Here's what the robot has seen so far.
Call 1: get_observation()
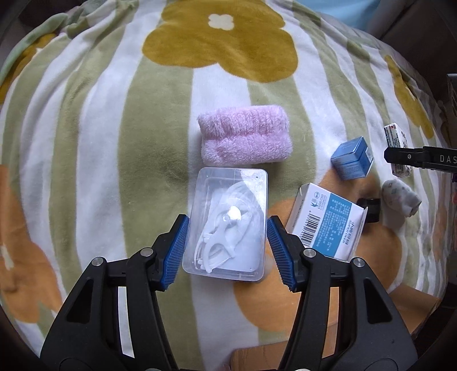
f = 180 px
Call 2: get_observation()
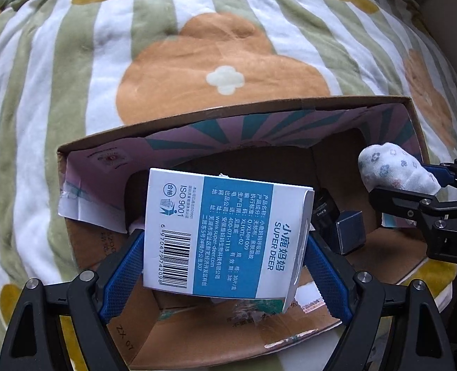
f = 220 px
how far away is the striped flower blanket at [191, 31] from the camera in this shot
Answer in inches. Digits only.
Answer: 10.7
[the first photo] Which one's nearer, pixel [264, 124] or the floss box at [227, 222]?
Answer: floss box at [227, 222]
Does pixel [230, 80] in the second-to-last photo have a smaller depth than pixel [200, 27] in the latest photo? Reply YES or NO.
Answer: YES
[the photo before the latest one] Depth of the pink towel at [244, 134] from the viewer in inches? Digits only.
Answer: 5.6
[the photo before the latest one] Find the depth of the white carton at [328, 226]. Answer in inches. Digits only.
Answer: 5.9
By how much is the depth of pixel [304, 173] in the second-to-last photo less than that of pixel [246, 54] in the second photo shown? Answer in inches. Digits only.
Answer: 4.0
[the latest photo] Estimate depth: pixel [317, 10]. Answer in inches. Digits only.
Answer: 12.6
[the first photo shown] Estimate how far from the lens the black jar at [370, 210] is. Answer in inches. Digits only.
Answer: 6.3
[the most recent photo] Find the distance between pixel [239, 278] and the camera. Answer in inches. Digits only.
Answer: 4.0
